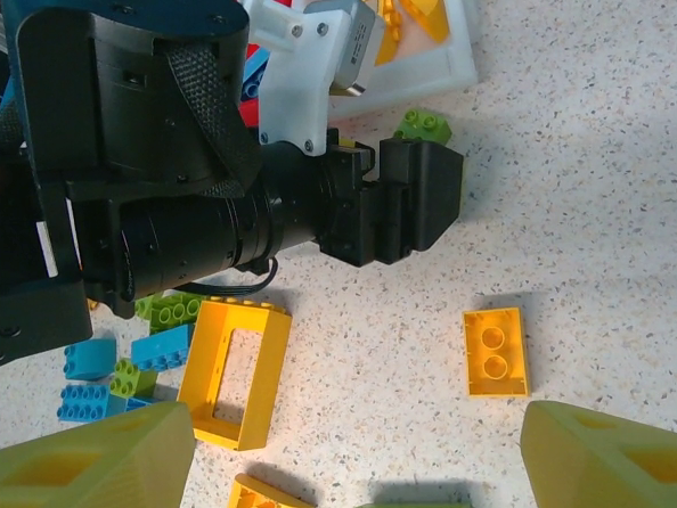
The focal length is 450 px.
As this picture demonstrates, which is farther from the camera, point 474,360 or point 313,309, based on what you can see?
point 313,309

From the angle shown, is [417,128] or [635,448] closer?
[635,448]

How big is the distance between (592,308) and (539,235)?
5.3cm

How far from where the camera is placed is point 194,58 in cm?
13.1

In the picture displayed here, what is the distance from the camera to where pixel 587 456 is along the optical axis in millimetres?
68

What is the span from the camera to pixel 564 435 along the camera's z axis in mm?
75

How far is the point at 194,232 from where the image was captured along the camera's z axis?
0.179 m

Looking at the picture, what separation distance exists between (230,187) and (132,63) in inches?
2.24

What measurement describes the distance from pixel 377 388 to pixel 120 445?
23.6cm

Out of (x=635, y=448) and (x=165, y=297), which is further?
(x=165, y=297)

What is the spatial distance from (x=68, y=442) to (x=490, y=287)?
9.70 inches

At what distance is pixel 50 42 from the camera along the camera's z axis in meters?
0.119

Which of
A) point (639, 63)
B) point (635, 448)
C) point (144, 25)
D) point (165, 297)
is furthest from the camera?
point (165, 297)

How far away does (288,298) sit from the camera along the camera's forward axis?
1.139 ft

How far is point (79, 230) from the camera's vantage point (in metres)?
0.156

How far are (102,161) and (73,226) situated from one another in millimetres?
26

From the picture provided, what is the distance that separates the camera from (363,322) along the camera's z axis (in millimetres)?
311

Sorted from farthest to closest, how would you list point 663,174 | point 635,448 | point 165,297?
point 165,297, point 663,174, point 635,448

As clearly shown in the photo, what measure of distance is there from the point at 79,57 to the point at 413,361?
0.236 metres

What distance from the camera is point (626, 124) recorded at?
0.871ft

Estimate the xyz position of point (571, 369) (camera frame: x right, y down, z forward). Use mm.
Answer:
(129, 64, 241)

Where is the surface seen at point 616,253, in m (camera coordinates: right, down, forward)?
(0.158, 0.000, 0.248)

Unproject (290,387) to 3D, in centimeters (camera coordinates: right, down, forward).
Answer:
(-3.5, 9.7, 32.3)
